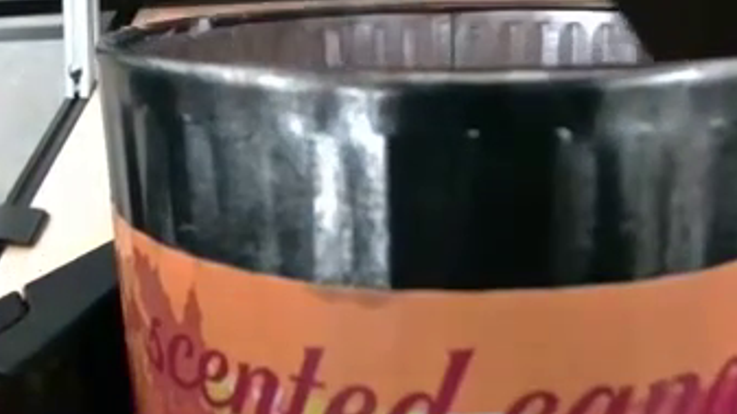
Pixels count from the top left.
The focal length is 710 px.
From the viewpoint of this photo, the round can located at (x=488, y=235) is 5 cm away.
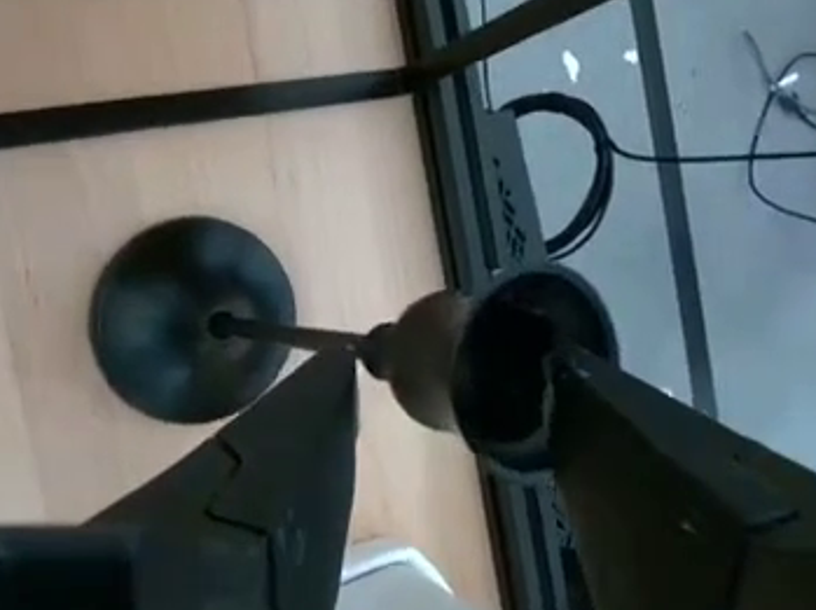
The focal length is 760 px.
From the viewpoint of this photo, the disc located at (x=195, y=269) is 25 cm away.
